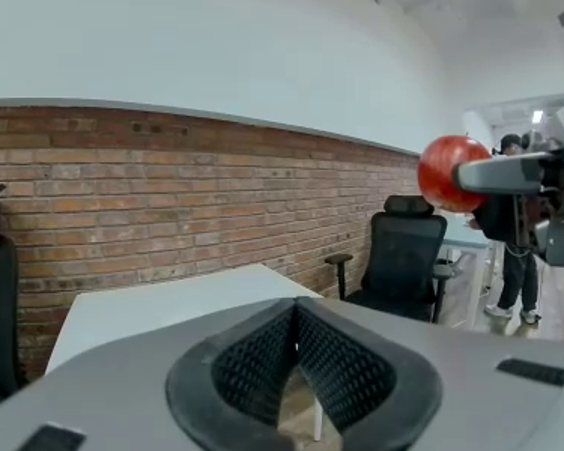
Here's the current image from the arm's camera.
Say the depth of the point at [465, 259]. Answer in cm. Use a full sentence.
In this image, the depth of the point at [465, 259] is roughly 270.9cm.
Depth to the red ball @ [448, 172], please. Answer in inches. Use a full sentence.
The red ball @ [448, 172] has a depth from the camera of 6.5in.
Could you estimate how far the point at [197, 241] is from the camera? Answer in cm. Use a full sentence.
In camera coordinates, the point at [197, 241] has a depth of 93.1cm.
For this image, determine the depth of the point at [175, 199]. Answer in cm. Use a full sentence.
The distance between the lens and the point at [175, 199] is 85.8cm.
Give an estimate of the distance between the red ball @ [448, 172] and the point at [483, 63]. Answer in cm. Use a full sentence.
As the crow flies, the red ball @ [448, 172] to the point at [483, 63] is 328.2cm.
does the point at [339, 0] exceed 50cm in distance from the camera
Yep.
